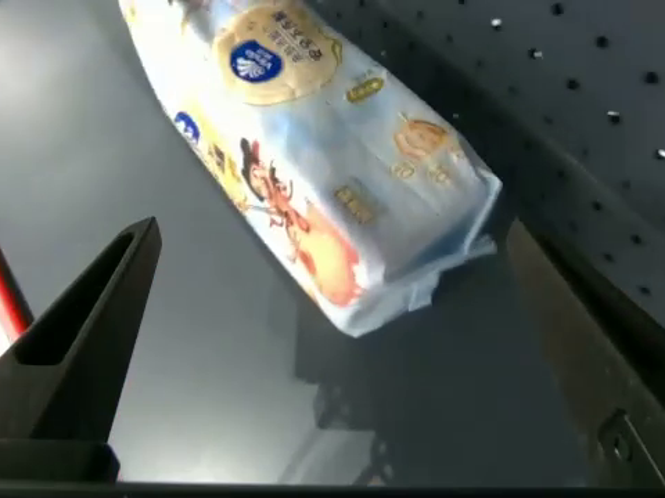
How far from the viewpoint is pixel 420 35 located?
28.9 centimetres

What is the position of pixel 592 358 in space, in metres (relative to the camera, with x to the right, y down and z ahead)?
(0.050, 0.021, 0.092)

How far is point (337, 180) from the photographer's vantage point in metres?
0.180

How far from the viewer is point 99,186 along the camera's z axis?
29.4 cm

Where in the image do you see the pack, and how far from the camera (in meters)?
(312,165), 0.182 meters

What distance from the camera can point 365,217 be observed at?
0.572 ft

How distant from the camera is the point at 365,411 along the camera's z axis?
0.805ft

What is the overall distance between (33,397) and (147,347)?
0.198 meters

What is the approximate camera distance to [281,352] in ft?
0.839

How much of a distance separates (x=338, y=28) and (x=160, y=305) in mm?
246

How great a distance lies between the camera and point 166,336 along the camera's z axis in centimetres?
25.7

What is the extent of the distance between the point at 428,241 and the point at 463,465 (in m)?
0.132

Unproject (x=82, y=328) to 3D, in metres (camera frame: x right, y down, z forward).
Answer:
(-0.046, 0.015, 0.082)

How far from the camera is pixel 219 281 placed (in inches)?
10.63

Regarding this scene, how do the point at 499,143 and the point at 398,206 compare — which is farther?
the point at 499,143

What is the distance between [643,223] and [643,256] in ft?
0.069

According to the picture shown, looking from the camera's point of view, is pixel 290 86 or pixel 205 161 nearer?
pixel 290 86
